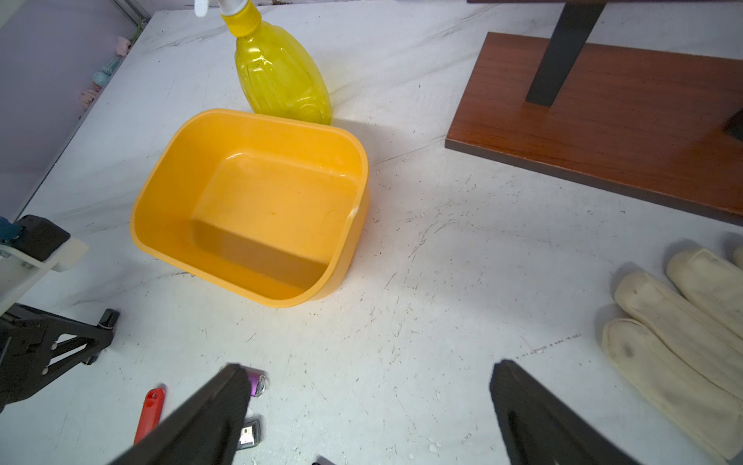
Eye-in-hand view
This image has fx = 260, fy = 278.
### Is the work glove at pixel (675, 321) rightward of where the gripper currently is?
Yes

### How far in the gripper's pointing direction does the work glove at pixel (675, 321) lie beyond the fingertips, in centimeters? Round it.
~9 cm

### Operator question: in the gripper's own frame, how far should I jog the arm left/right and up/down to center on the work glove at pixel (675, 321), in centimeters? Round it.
Right 23 cm, down 6 cm

